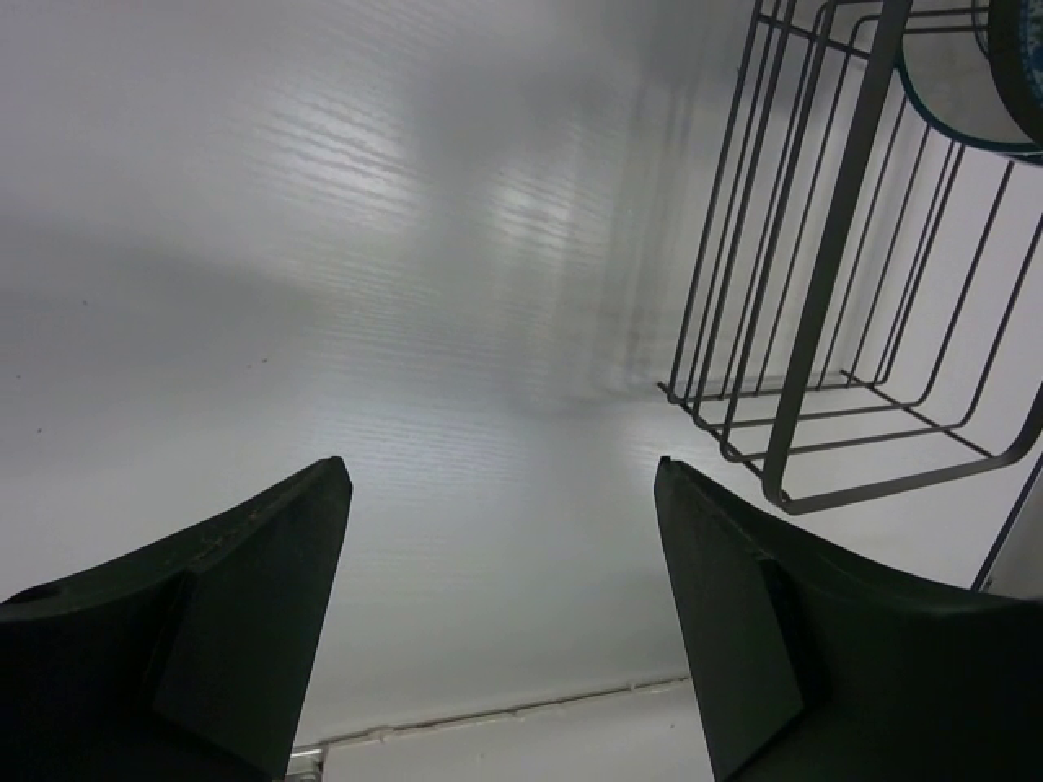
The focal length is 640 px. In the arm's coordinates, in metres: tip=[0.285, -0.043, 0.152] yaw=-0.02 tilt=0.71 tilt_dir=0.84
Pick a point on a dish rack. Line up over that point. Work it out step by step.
Dish rack: at (859, 341)
Where the gripper would land: (337, 330)
Error right in the picture ≈ 0.365 m
Error up in the picture ≈ -0.058 m
Picture right, in the arm's axes = (cos(yaw), sin(yaw)) = (cos(-0.02), sin(-0.02)) = (1.000, -0.020)
Picture up, in the arm's axes = (-sin(yaw), cos(yaw)) = (0.020, 1.000)
Move = error right × picture right + error up × picture up = 0.365 × (1.000, -0.020) + (-0.058) × (0.020, 1.000) = (0.364, -0.065) m
Goal = tip + move = (0.285, -0.043) + (0.364, -0.065) = (0.649, -0.108) m
Distance to move = √(0.364² + (-0.065)²) = 0.370 m
Lined up to begin with (within 0.02 m)? 0.370 ≥ 0.02, so no
